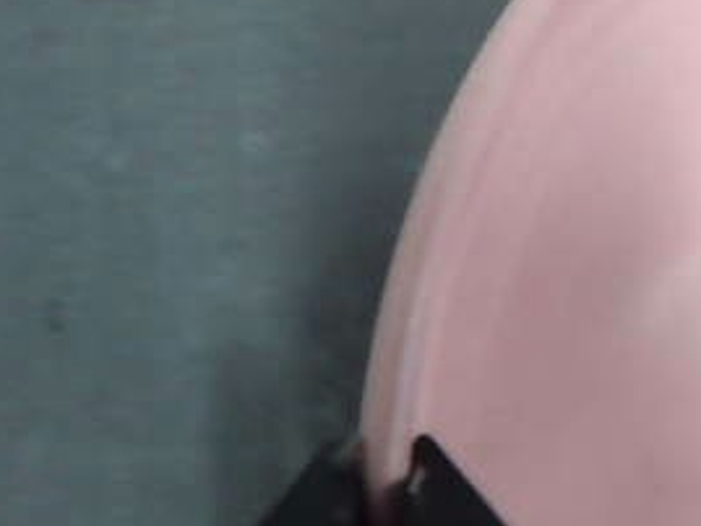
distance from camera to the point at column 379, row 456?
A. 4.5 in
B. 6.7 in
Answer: A
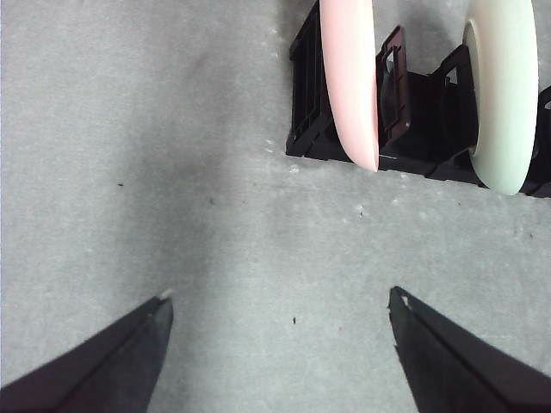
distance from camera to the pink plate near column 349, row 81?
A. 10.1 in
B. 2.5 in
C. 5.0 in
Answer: A
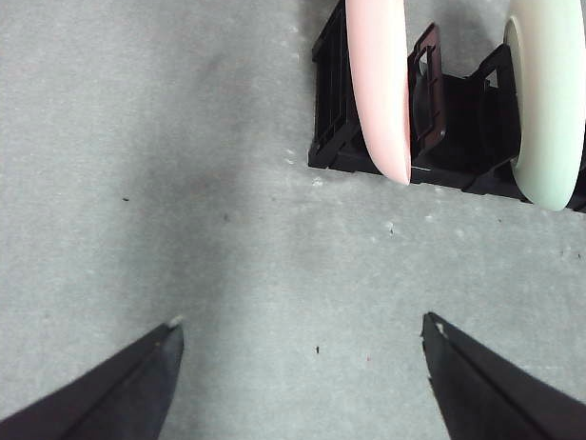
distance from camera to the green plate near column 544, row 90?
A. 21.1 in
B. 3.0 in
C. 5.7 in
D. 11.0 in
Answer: D
